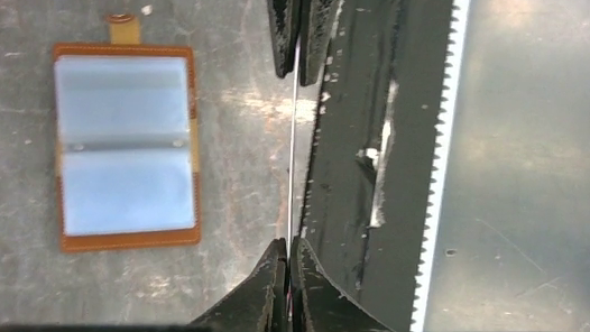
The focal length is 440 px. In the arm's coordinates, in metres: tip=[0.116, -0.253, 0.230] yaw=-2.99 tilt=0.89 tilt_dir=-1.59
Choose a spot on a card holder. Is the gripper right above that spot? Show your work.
Card holder: at (126, 102)
Where the gripper would land: (235, 213)
Offset right in the image ≈ -0.084 m
Offset up in the image ≈ 0.087 m
Image right, in the arm's axes = (cos(yaw), sin(yaw)) = (cos(-2.99), sin(-2.99)) = (-0.989, -0.151)
Image up, in the arm's axes = (-sin(yaw), cos(yaw)) = (0.151, -0.989)
Move = offset right × image right + offset up × image up = -0.084 × (-0.989, -0.151) + 0.087 × (0.151, -0.989) = (0.096, -0.073) m
Goal = tip + move = (0.116, -0.253) + (0.096, -0.073) = (0.212, -0.326) m
Length of the move = √(0.096² + (-0.073)²) = 0.121 m
Lined up (within 0.02 m)? 0.121 ≥ 0.02, so no
